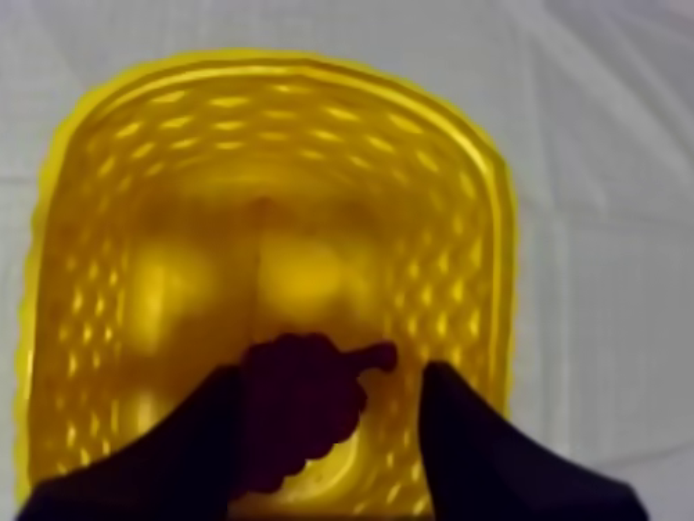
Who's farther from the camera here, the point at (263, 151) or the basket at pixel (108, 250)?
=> The point at (263, 151)
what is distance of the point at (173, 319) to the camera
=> 26.5 centimetres
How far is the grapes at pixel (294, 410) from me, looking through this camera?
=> 23.7 centimetres
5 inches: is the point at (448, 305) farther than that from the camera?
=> Yes
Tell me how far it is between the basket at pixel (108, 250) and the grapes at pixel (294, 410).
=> 11.3 centimetres
